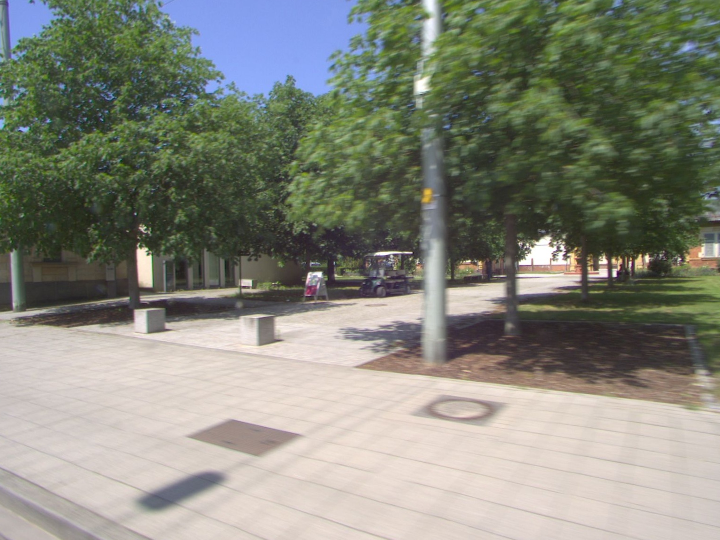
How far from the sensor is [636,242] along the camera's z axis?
17.7ft

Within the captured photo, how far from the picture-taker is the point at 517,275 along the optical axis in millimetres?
7990

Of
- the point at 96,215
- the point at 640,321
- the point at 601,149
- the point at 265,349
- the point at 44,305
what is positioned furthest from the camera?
the point at 44,305

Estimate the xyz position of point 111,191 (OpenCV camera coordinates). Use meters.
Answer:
(-6.05, -1.83, 11.62)

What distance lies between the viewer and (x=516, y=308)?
314 inches

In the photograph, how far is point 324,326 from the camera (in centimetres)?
1056

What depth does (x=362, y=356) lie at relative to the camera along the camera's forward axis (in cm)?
723

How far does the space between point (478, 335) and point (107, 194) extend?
9.27 m

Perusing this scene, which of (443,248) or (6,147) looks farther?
(6,147)

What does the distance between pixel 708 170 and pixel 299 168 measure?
19.7ft

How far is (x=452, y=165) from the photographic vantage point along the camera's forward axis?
6116 mm

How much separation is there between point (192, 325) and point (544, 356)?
8.08m

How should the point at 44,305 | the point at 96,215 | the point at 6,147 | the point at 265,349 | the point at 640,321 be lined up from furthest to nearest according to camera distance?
the point at 44,305, the point at 96,215, the point at 6,147, the point at 640,321, the point at 265,349

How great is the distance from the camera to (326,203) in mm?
7230

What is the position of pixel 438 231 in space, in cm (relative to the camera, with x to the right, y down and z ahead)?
(112, -52, 656)

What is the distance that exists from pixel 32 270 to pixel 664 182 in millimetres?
20007

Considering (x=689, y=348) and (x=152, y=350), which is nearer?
(x=689, y=348)

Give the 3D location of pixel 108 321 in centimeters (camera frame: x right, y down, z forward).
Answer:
(-665, 131, 1256)

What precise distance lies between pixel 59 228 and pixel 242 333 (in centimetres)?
702

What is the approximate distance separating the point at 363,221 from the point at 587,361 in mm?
3726

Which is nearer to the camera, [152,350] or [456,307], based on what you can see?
[152,350]

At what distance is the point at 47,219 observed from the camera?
14.1 metres

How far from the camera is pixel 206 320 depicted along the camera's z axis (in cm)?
1231
